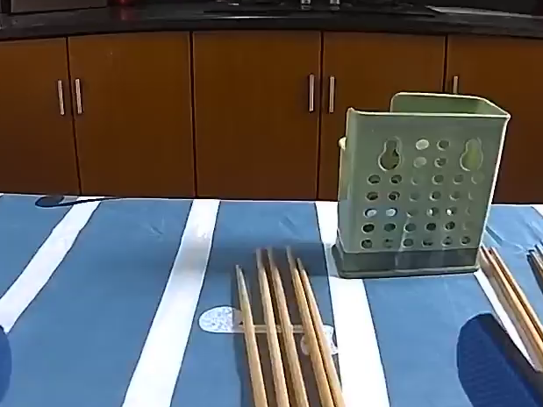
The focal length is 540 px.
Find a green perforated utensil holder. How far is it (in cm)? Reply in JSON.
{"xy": [421, 161], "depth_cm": 39.5}
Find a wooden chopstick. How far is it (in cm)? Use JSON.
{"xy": [324, 347], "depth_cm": 33.6}
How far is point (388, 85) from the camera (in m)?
1.509
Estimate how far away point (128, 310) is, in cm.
38.7
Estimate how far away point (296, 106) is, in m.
1.547
